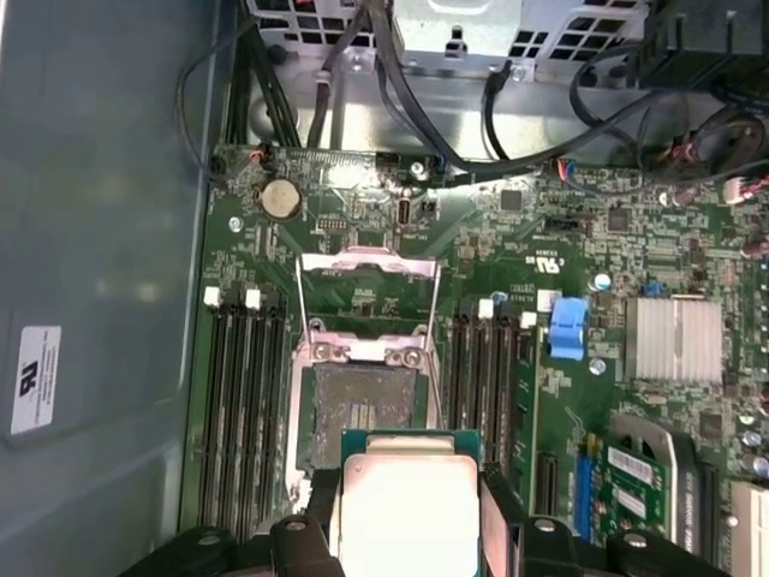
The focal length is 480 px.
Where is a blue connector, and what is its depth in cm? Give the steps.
Location: (565, 327)
Edge pixels: (565, 359), (569, 298)
Apparent span = sqrt((569 - 565)**2 + (359 - 298)**2) = 61 px
Physical span ~ 3.1 cm
Depth = focal length * physical span / apparent span = 480 * 3.1 / 61 = 24.4 cm
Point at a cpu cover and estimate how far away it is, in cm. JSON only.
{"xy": [368, 260], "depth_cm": 25.0}
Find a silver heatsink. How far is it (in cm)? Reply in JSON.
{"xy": [678, 337], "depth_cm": 23.9}
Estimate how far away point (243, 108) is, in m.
0.274
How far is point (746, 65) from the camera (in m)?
0.192
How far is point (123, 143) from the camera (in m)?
0.175
